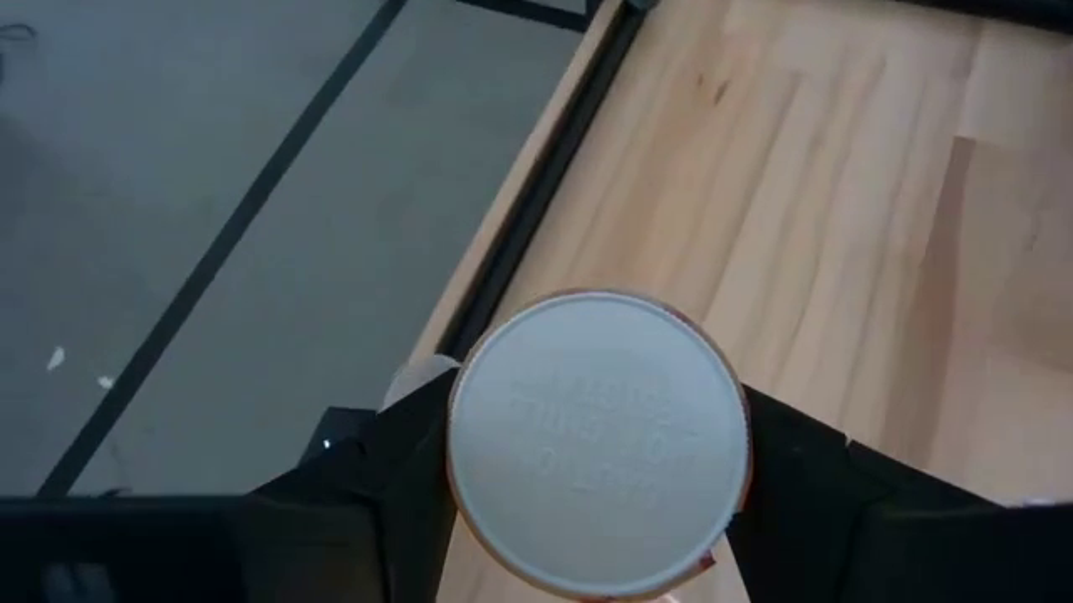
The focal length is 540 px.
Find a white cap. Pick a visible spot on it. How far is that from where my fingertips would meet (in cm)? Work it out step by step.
Where the fingertips would meet: at (591, 401), depth ≈ 11.0 cm
White cap: at (597, 432), depth ≈ 8.1 cm
Ahead = object depth − fingertip depth = 8.1 − 11.0 = -2.9 cm
Right of the fingertips ≈ -0.2 cm
Down from the fingertips ≈ 0.0 cm
Distance = √(ahead² + right² + down²) = √((-2.9)² + (-0.2)² + 0.0²) = 2.9 cm
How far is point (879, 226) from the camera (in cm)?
36.2
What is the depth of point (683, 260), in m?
0.369
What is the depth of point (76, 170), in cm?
158.0
